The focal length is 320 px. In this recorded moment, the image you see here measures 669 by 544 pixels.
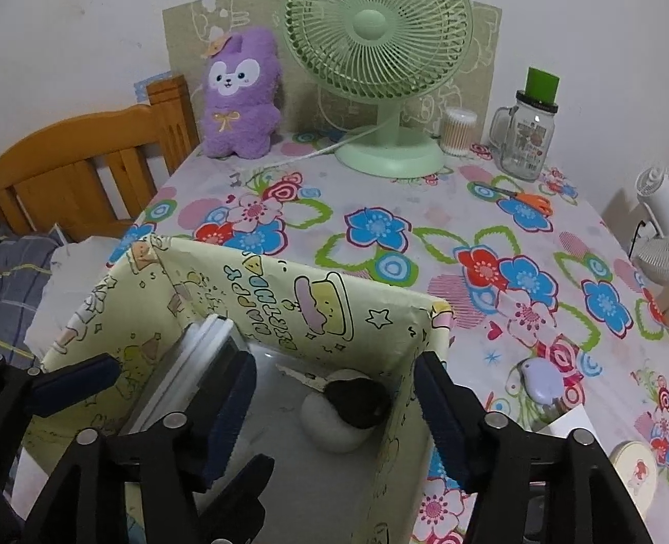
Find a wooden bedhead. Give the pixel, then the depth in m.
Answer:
[75, 166], 0.529 m

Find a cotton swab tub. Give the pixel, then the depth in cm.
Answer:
[460,130], 45.5 cm

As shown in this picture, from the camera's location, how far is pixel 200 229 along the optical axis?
1.135 feet

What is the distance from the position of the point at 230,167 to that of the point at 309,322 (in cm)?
36.6

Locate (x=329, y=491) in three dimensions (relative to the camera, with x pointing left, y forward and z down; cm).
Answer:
(0.3, 15.8, 13.3)

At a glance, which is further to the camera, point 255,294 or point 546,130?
point 546,130

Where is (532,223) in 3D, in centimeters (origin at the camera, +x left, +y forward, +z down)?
(-26.0, 35.5, -6.5)

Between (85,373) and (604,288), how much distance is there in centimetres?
46.9

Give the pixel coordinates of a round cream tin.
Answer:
(636, 475)

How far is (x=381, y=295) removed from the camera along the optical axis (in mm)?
153

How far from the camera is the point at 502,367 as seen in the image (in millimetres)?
220

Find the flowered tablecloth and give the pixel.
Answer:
(439, 244)

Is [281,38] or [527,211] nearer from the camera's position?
[527,211]

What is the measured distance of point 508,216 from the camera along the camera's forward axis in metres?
0.363

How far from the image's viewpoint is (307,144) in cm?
50.2

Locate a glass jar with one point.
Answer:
[532,130]

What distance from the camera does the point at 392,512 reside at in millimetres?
88

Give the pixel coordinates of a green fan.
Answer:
(378, 59)

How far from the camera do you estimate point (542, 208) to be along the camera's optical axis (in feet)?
1.250

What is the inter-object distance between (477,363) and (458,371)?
1.9 centimetres

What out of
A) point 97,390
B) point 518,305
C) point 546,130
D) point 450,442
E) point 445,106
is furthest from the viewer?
point 445,106

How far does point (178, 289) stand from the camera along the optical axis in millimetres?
209

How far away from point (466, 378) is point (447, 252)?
142mm
